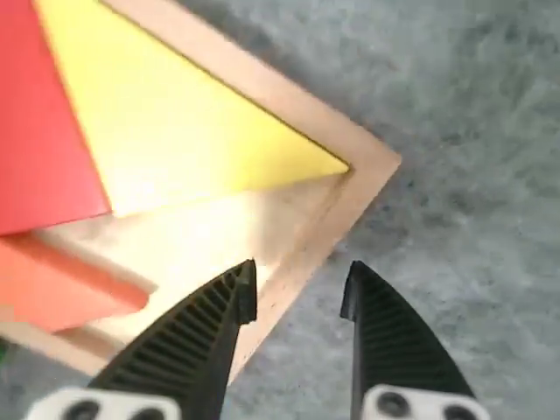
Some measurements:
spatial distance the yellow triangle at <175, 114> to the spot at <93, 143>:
26 mm
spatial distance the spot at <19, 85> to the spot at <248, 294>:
85 mm
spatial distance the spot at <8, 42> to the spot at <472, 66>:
125 mm
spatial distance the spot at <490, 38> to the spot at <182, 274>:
117 mm
